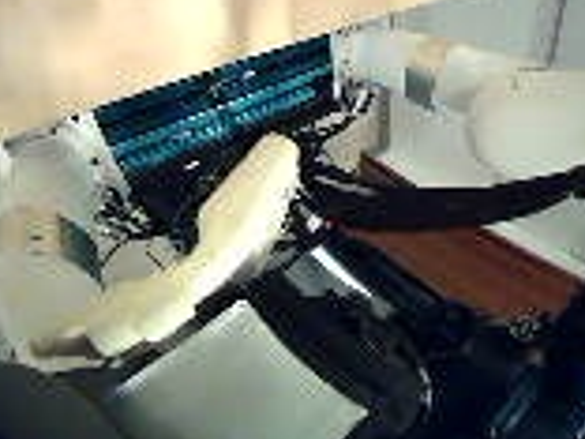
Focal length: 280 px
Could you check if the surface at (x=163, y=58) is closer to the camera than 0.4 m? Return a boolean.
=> true
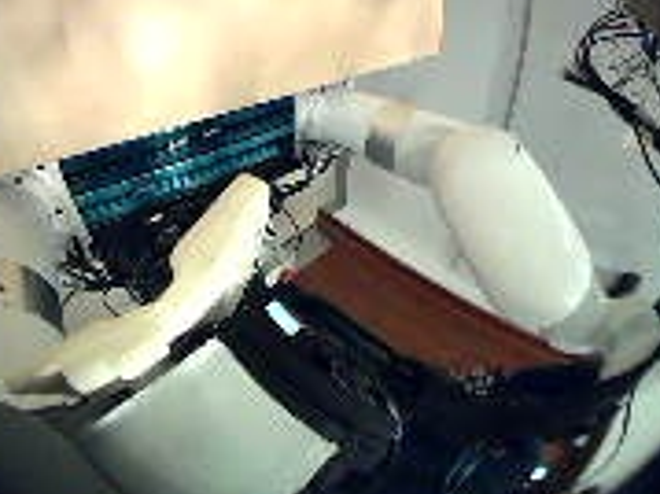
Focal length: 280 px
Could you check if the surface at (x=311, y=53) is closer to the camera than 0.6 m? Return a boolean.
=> true
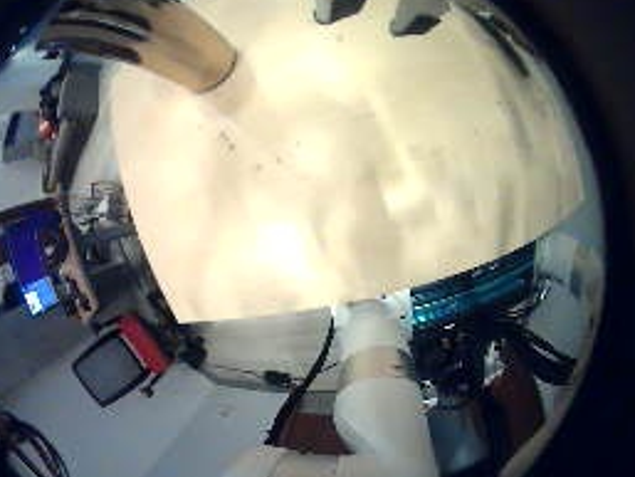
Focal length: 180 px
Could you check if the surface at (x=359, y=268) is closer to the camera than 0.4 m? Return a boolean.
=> true
